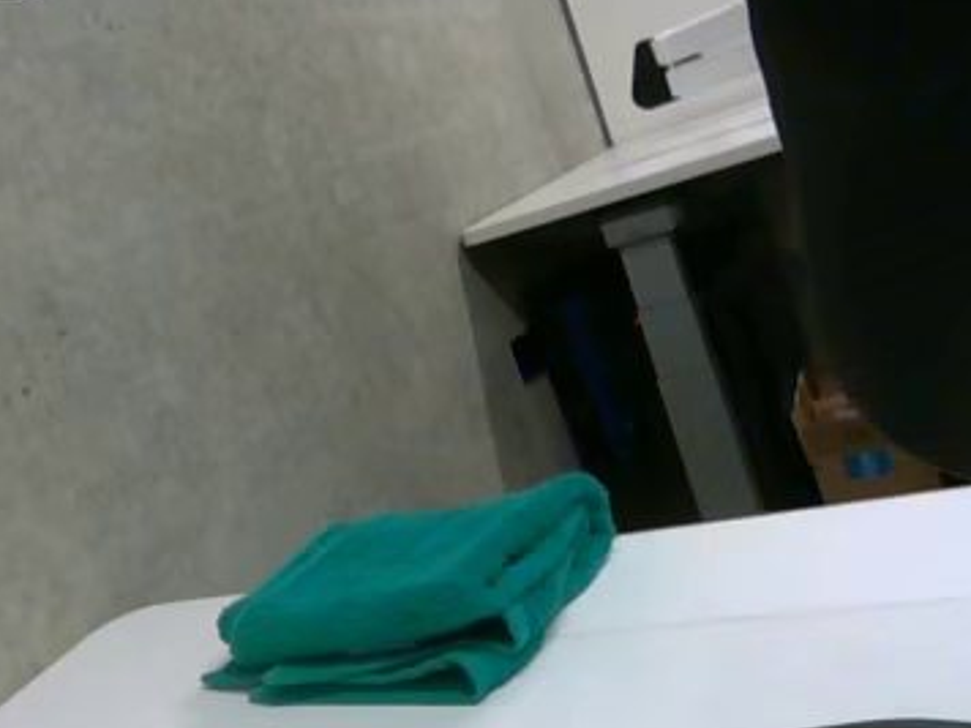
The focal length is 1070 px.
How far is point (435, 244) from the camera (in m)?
1.685
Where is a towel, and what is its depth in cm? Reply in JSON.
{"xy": [396, 606], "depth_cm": 58.5}
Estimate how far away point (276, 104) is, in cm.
137.3
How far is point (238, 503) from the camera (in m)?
1.123
